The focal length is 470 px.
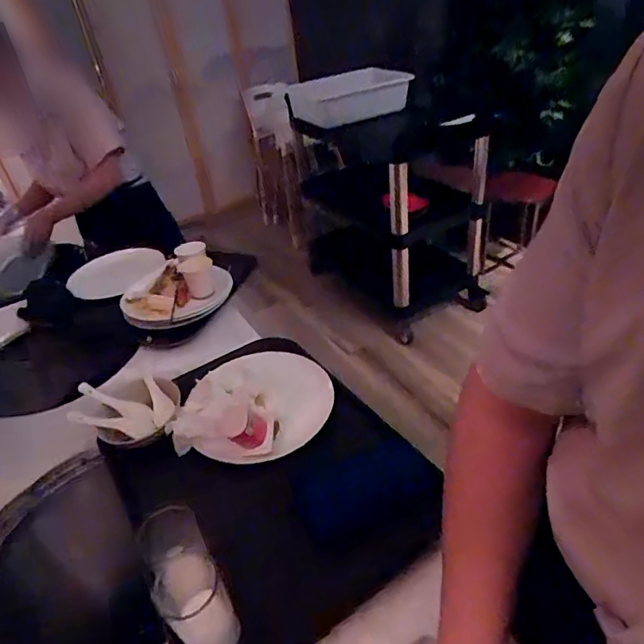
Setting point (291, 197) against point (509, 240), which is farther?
point (509, 240)

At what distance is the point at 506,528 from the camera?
1.265 feet

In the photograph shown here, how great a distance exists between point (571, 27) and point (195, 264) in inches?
84.24

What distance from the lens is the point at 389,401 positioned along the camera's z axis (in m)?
2.21

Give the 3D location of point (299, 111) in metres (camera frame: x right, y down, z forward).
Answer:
(-0.100, -0.922, 2.061)

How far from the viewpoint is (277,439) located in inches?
27.69

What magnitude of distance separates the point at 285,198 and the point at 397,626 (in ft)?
5.86

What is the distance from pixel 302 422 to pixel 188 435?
0.17 meters

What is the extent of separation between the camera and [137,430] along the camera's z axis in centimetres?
78.9

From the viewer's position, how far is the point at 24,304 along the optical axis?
1.20 metres

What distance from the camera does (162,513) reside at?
0.50 meters

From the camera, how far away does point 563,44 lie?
2171 mm

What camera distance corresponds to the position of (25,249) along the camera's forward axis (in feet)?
5.05

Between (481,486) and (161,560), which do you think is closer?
(481,486)

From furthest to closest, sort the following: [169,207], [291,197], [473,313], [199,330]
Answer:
1. [473,313]
2. [291,197]
3. [169,207]
4. [199,330]

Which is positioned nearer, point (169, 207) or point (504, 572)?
point (504, 572)

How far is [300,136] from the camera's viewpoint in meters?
2.11

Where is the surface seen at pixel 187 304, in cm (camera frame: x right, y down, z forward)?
(-29.2, -3.7, 102.0)

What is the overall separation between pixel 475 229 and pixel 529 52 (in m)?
0.84

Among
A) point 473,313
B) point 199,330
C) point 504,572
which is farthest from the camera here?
point 473,313

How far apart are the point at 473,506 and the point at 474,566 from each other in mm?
47

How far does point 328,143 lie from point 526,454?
203.4 centimetres

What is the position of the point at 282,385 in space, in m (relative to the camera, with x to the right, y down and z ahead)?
(-0.065, 0.105, 0.785)
